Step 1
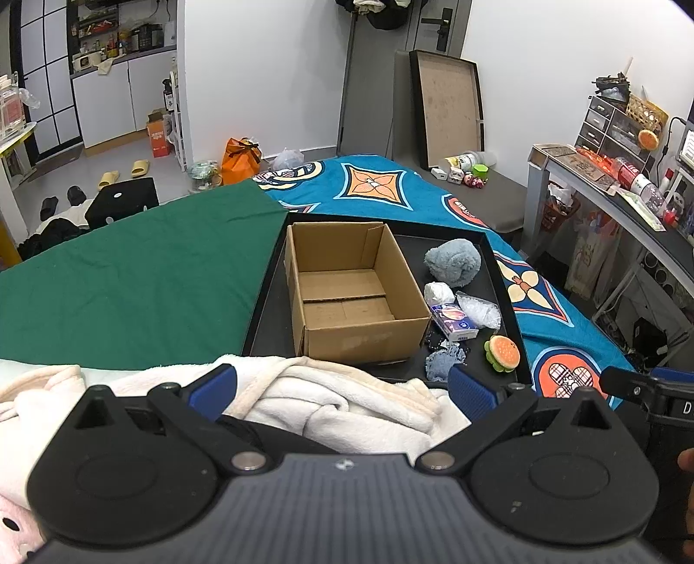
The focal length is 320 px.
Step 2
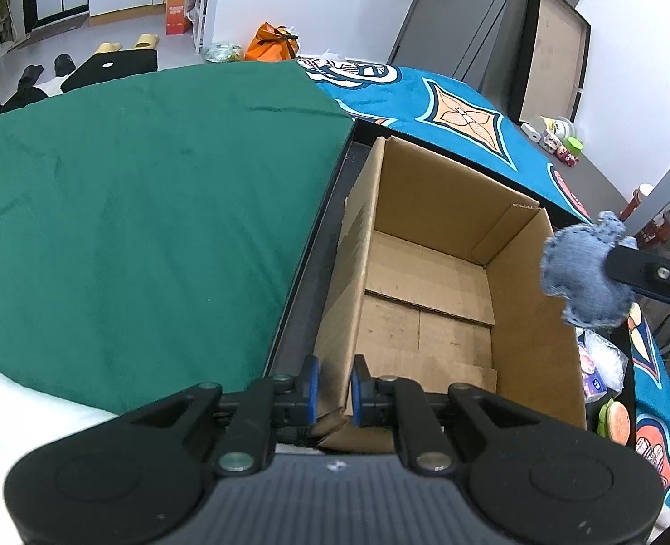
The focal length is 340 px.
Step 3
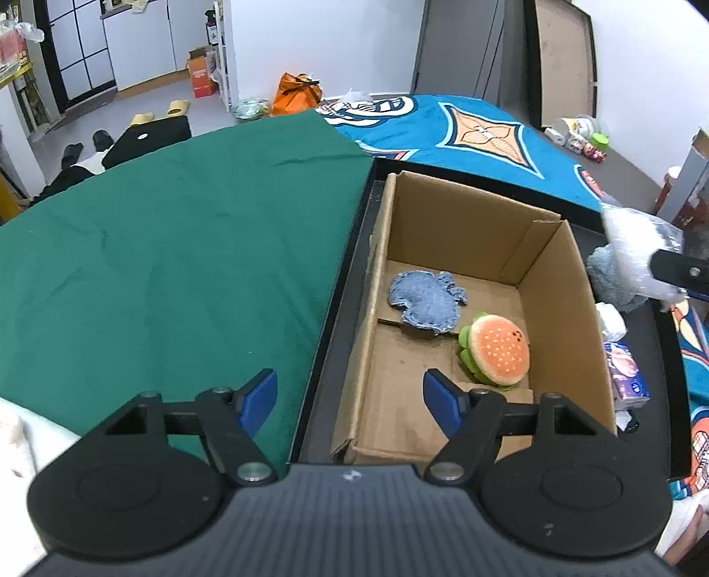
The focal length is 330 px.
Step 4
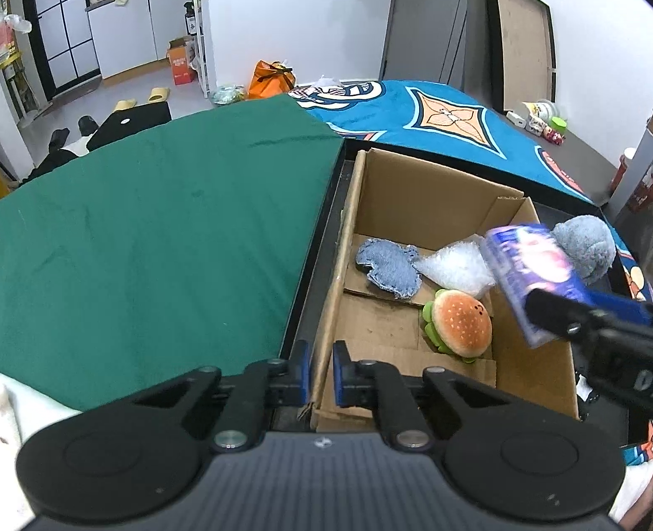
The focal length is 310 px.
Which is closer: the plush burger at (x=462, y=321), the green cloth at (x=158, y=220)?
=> plush burger
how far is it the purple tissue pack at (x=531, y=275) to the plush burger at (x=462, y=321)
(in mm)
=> 83
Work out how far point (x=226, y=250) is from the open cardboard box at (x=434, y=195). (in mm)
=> 190
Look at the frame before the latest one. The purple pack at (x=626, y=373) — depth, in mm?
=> 205
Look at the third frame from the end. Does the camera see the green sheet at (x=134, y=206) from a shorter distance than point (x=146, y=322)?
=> No
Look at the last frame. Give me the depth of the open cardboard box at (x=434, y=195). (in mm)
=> 231
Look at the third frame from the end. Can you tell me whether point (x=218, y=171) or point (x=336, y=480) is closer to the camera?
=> point (x=336, y=480)
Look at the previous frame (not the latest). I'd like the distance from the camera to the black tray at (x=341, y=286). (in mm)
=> 260
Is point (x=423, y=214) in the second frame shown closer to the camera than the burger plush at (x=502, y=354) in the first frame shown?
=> Yes
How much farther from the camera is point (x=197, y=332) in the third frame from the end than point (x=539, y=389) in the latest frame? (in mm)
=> 64
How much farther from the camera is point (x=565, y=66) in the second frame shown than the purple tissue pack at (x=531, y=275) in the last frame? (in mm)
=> 506
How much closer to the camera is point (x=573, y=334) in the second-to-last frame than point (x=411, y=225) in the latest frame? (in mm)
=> 80
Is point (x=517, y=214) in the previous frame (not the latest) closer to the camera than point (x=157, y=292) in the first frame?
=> Yes
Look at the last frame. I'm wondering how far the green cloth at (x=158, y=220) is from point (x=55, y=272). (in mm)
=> 144
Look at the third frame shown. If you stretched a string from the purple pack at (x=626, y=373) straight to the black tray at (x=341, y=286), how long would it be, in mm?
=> 265
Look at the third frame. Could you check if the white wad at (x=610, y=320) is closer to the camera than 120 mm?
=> No
